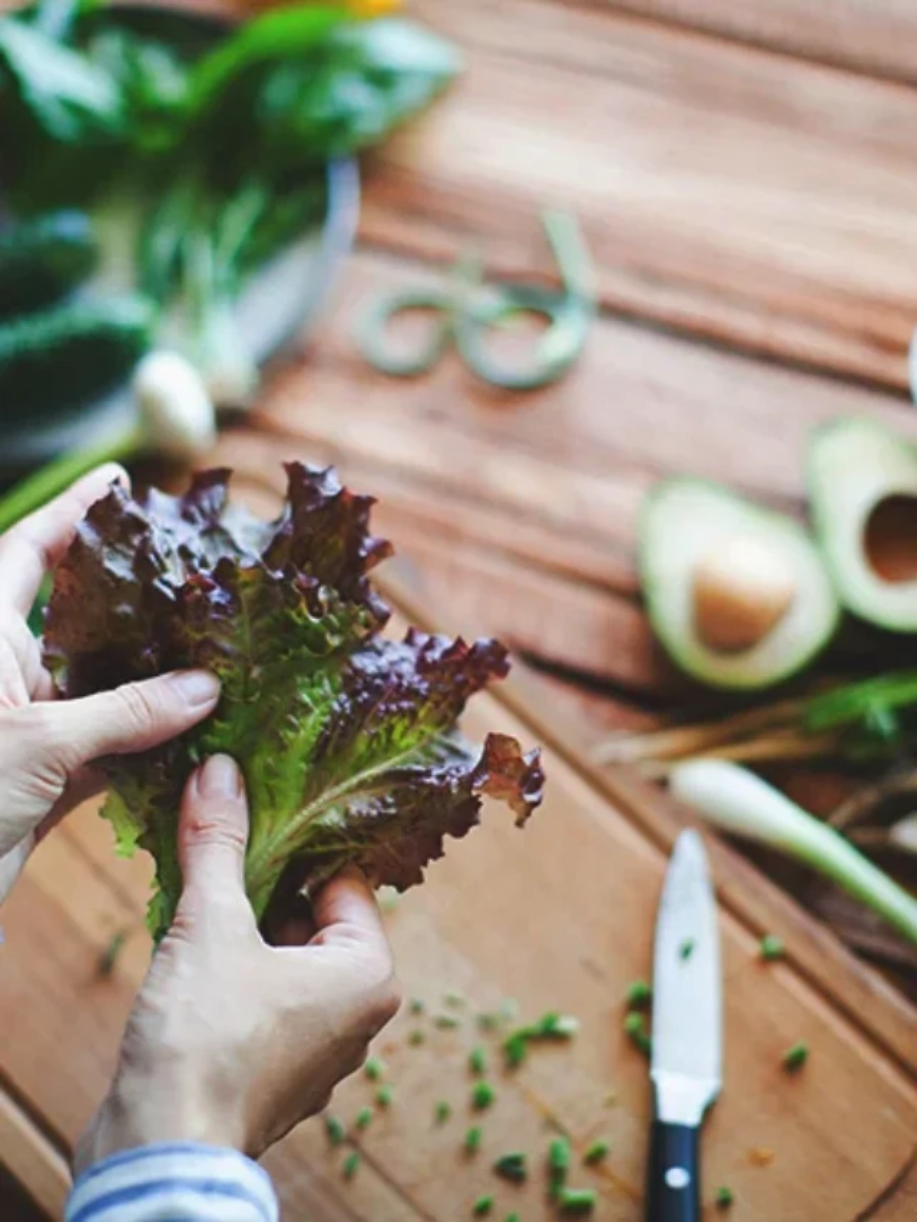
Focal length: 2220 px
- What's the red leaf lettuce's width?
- 17.3 cm
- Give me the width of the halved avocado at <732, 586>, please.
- 7.8 cm
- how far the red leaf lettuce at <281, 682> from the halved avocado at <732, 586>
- 23.2 cm
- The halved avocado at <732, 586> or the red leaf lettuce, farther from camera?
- The halved avocado
